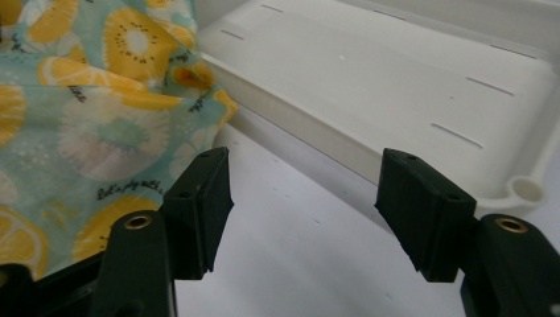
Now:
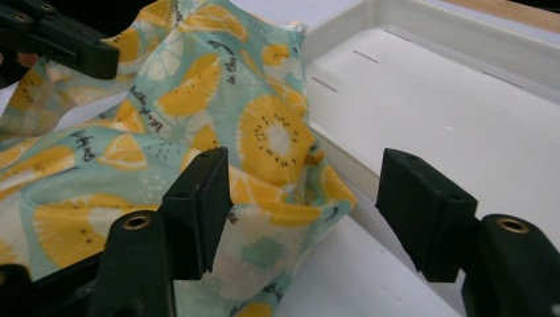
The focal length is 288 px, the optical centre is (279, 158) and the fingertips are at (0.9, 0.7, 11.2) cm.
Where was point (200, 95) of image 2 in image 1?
[62, 18]
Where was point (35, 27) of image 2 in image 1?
out of view
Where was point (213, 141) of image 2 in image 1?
[82, 59]
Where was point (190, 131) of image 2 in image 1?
[62, 54]
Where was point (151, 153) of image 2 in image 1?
[7, 59]
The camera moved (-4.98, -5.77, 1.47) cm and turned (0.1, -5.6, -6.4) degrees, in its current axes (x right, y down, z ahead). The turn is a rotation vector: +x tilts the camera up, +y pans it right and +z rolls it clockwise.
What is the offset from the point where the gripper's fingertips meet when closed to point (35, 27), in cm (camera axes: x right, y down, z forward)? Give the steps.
In image 1: out of view, so can't triangulate
Estimated depth ≈ 16.5 cm
Right of the camera ≈ -14.1 cm
Down from the camera ≈ -7.6 cm
From the fingertips = (right, down, depth) - fingertips = (-14.1, -7.6, 16.5) - (0.9, 0.7, 11.2) = (-15.0, -8.3, 5.3) cm
Between the fingers? no
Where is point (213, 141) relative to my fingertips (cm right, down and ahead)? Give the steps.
In image 1: (82, 59)
Lens distortion: small
Without the rotation = (82, 59) rotated by (-0.1, 5.6, 6.4) degrees = (132, 47)
Disparity in y = 47 - 141 = -94 px
Pixels from centre = 47 - 158 = -111 px
Depth = (focal length × move down - pixels from centre × move ahead) / disparity = (288 × (-5.77) - (-111) × 1.47) / (-94) = (-1661.76 - (-163.17)) / (-94) = -1498.59 / (-94) = 15.9 cm
Right of the camera = (x - centre x) × depth / focal length = (213 - 279) × 15.9 / 288 = -3.6 cm
Down from the camera = (y - centre y) × depth / focal length = (141 - 158) × 15.9 / 288 = -0.9 cm
From the fingertips = (right, down, depth) - fingertips = (-3.6, -0.9, 15.9) - (0.9, 0.7, 11.2) = (-4.5, -1.6, 4.7) cm
Between the fingers? no
